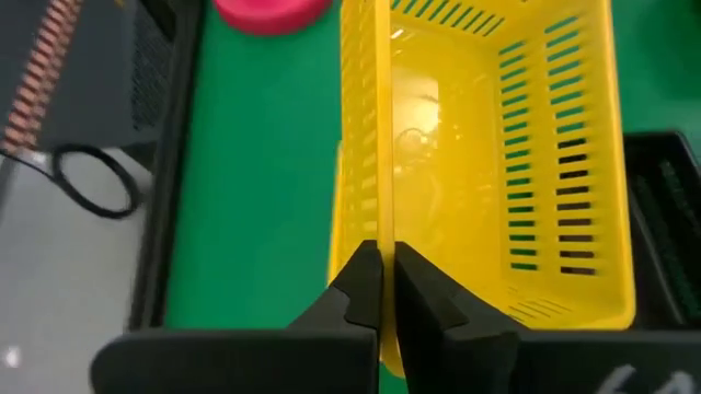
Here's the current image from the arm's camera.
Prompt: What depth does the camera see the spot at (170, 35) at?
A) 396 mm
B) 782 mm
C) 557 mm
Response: A

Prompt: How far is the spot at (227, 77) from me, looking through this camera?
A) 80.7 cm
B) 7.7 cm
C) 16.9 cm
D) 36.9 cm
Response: D

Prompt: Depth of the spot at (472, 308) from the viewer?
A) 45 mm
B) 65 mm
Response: B

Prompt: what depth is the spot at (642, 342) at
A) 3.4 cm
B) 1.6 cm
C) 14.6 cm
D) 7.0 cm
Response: A

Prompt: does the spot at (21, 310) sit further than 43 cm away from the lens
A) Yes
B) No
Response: B

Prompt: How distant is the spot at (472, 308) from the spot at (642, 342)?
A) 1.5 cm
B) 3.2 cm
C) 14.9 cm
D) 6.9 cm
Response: B

